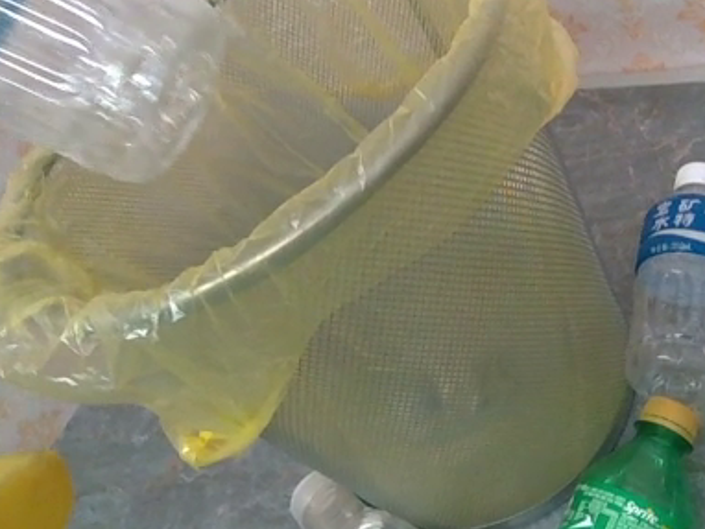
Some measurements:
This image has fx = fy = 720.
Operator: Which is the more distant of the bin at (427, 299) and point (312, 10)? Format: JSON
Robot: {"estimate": "point (312, 10)"}
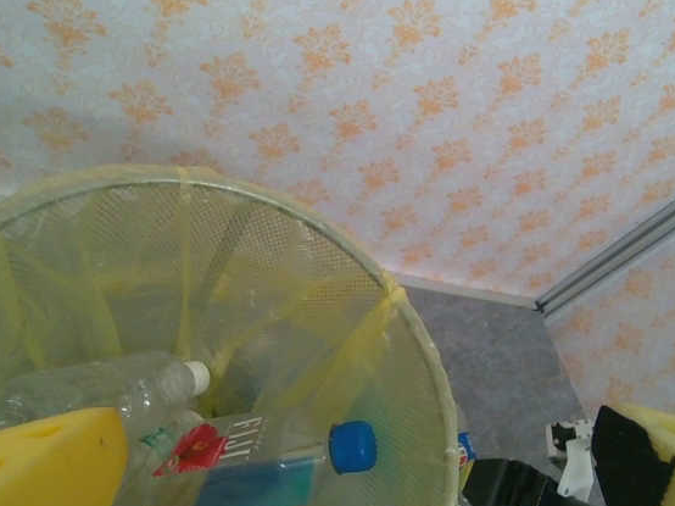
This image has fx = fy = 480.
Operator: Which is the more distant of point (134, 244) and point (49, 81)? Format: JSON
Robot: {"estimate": "point (49, 81)"}
